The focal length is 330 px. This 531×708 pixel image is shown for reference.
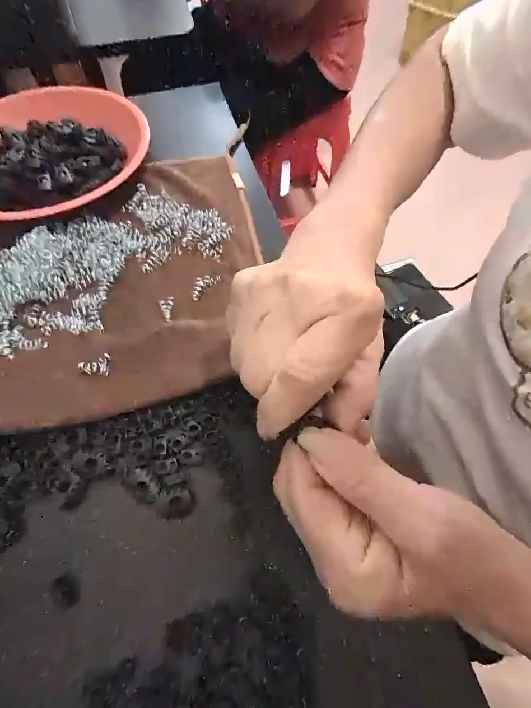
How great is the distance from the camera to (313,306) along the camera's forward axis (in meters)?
0.144

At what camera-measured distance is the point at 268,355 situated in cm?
14.9

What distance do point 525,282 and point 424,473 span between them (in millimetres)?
157

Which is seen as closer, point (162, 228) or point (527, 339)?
point (527, 339)

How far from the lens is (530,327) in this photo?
196 mm

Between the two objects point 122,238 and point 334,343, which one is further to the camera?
point 122,238

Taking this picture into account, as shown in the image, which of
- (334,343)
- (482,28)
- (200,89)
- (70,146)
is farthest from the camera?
(200,89)

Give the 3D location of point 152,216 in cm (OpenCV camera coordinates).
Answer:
(-9.9, -12.1, 29.1)

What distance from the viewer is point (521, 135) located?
23.1cm

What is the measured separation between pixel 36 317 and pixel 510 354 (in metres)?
0.329

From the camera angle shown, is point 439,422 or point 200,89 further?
point 200,89

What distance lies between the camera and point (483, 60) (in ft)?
0.734

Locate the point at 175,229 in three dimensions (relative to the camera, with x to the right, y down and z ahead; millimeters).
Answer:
(-79, -109, 290)

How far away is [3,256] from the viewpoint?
0.863 feet

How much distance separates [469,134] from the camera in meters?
0.252

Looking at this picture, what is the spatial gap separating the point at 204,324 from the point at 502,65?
0.263m

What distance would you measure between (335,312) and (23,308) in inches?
9.30

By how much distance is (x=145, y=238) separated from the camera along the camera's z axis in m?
0.285

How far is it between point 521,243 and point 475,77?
0.121 meters

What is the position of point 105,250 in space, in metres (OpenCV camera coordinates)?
(-0.133, -0.086, 0.275)

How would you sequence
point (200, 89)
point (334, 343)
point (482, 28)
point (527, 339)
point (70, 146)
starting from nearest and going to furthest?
point (334, 343)
point (527, 339)
point (482, 28)
point (70, 146)
point (200, 89)

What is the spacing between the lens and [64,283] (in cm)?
26.0

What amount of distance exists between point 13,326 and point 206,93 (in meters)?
0.366
